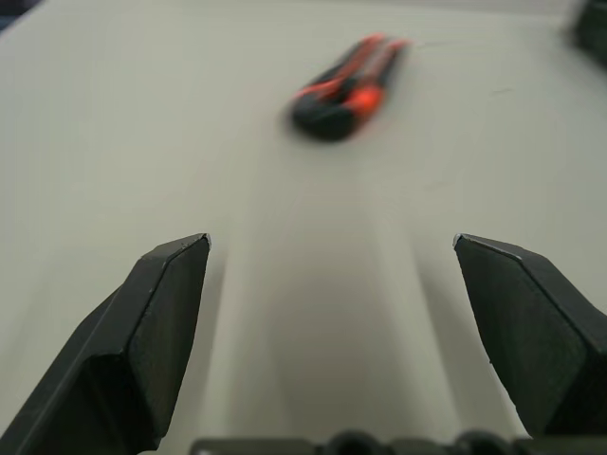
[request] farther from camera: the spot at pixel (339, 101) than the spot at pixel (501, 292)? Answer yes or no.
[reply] Yes
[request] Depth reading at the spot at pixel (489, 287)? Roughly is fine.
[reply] 0.08 m
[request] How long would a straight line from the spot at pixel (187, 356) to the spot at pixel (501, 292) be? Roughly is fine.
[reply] 0.07 m
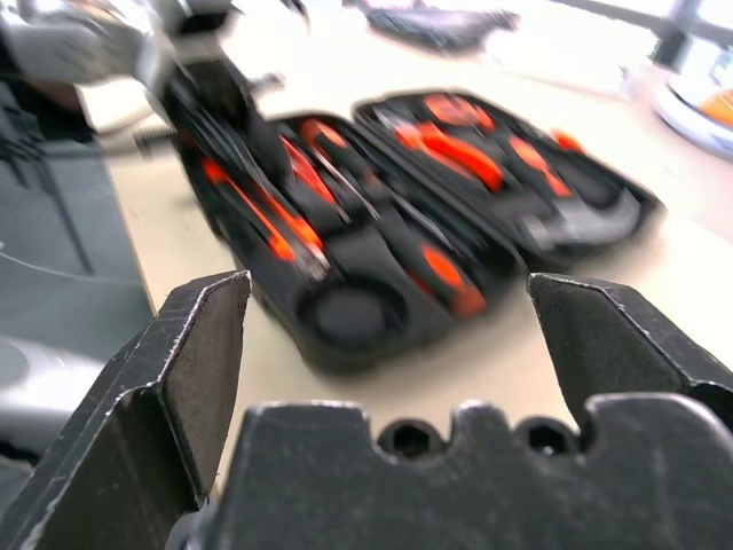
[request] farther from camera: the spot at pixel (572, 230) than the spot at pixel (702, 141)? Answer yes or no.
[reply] No
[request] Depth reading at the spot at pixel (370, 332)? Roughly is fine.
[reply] 0.23 m
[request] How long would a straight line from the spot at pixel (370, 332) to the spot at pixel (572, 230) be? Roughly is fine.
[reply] 0.16 m
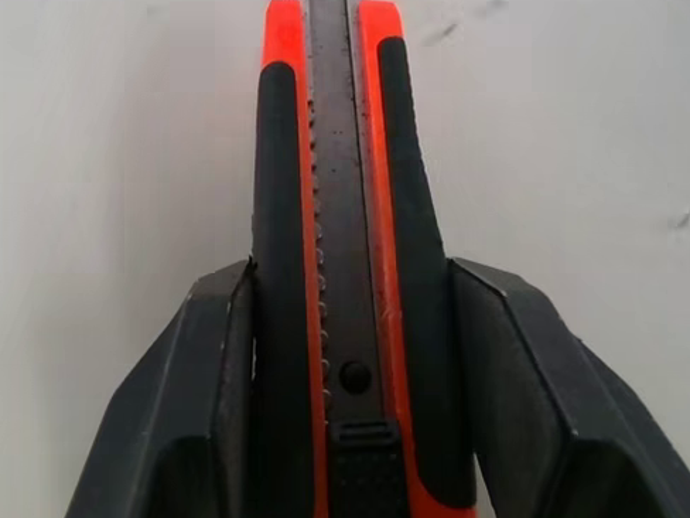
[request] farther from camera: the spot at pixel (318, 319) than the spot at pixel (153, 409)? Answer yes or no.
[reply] Yes
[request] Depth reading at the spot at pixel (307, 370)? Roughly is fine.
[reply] 0.08 m
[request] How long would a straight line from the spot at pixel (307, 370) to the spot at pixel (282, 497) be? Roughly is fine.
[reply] 0.02 m
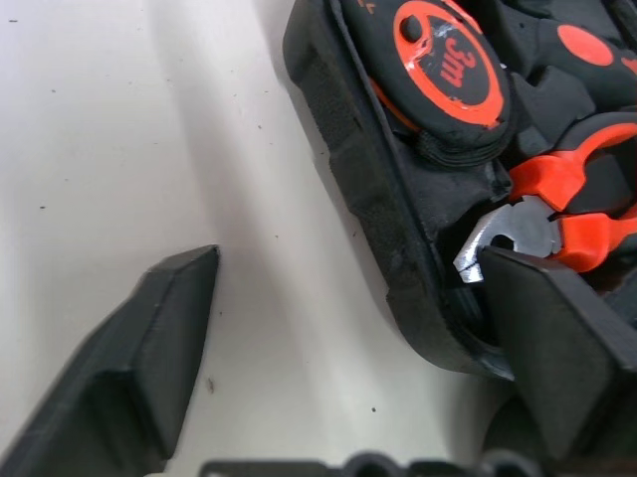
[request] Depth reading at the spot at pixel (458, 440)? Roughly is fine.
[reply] 0.12 m
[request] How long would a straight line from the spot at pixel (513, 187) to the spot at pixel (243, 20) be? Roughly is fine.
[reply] 0.10 m
